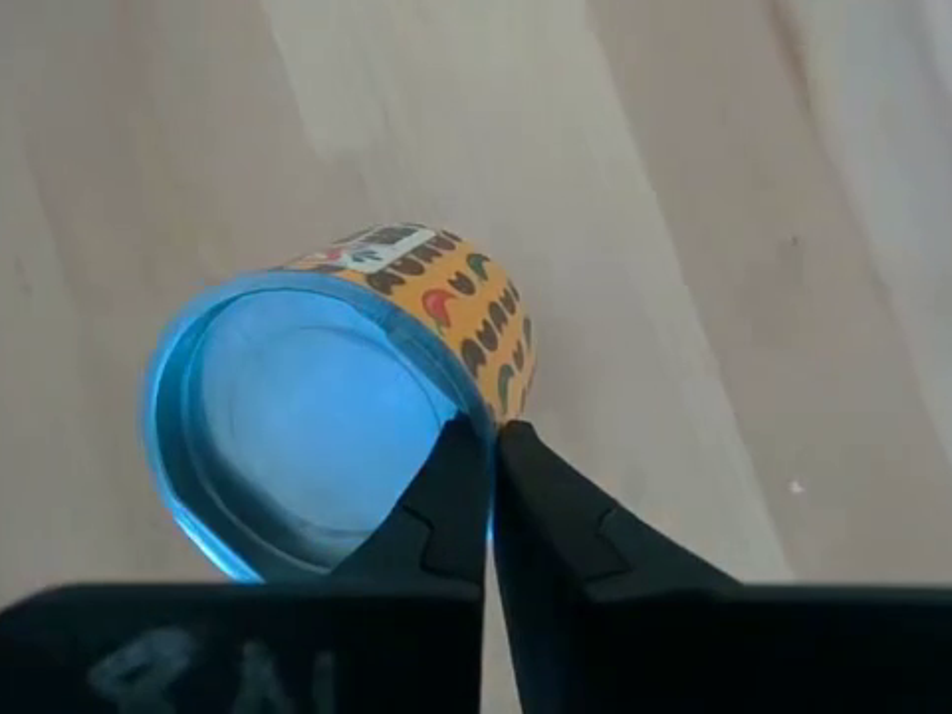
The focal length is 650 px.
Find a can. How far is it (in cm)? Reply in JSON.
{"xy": [322, 359], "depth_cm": 11.8}
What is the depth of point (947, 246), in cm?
17.3
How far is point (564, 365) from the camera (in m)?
0.188
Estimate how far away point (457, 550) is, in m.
0.064
